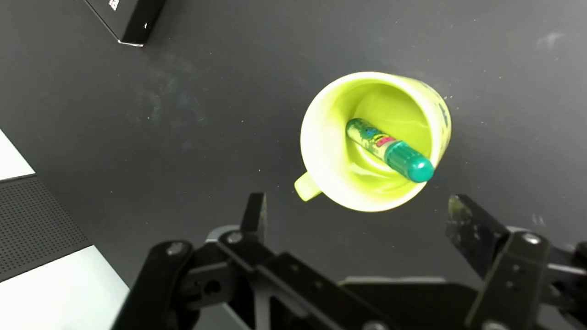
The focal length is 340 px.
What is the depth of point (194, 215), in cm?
44.1
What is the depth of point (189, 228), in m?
0.452
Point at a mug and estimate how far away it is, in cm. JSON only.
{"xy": [392, 100], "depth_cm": 28.6}
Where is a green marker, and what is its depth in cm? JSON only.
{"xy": [390, 149], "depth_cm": 20.5}
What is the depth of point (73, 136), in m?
0.539
